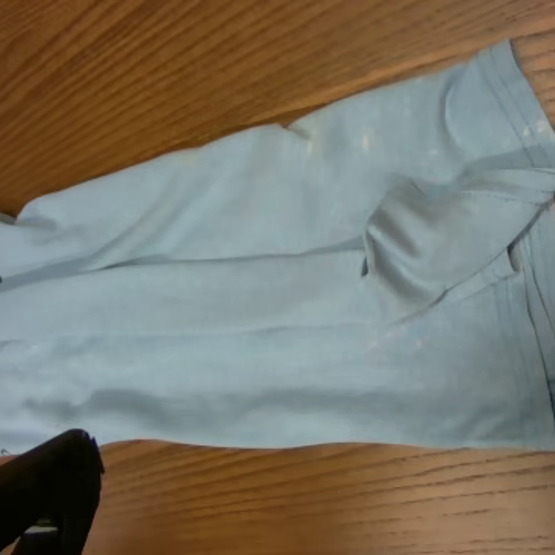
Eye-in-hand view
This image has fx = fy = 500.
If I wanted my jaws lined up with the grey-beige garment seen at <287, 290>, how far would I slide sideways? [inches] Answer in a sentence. The lateral shift required before the jaws line up with the grey-beige garment seen at <287, 290> is 1.1 in to the left.
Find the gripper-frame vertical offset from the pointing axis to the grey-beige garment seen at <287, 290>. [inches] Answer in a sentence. In the gripper frame, the vertical correction needed to align with the grey-beige garment seen at <287, 290> is 2.5 in down.
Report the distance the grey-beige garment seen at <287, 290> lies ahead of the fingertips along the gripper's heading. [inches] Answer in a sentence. Only counting the approach direction, the grey-beige garment seen at <287, 290> is forward of the fingertip plane by 8.0 in.
